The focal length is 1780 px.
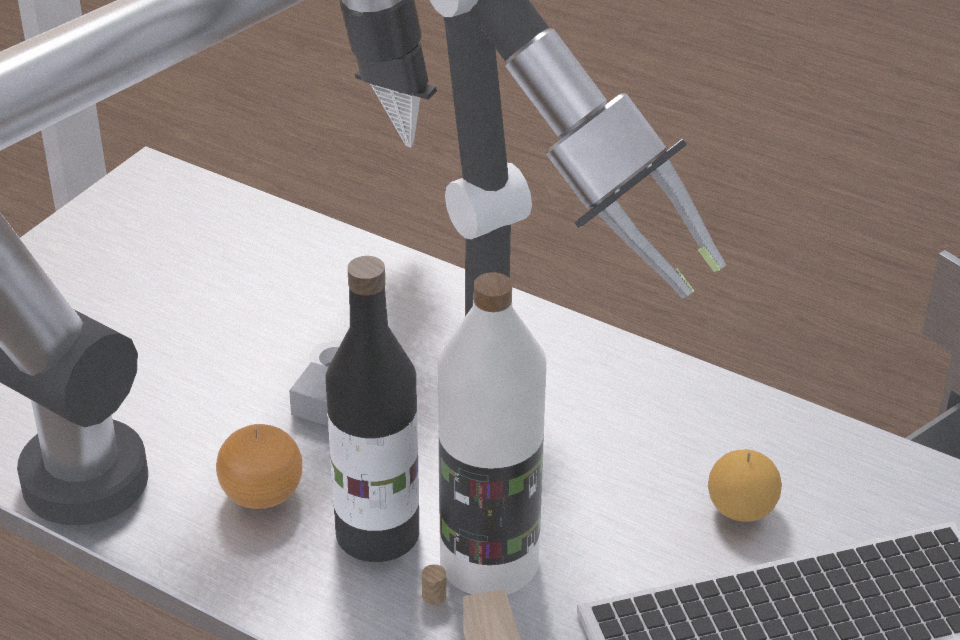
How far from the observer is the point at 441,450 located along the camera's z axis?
1478 millimetres

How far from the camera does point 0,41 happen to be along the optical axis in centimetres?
370.2

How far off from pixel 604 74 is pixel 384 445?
2231 mm

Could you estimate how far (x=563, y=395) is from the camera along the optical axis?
1754 mm

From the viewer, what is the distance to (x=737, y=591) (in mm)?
1538

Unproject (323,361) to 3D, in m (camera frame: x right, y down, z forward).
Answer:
(-0.156, 0.041, 1.783)

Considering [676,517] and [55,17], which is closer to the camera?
[676,517]

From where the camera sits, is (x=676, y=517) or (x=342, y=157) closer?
(x=676, y=517)

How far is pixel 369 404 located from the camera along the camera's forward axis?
4.798ft

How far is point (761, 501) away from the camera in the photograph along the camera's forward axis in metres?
1.586

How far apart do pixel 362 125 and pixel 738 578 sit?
206.1 centimetres

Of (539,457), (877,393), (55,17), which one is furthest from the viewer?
(877,393)

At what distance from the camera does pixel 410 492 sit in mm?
1549

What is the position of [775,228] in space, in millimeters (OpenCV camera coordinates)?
(532, -165, 3212)

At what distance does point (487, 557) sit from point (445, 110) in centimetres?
208.3

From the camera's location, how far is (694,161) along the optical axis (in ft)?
11.076

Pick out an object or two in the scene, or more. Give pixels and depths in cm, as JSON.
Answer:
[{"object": "cylinder", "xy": [434, 584], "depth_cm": 152.6}]

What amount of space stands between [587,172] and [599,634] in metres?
0.400
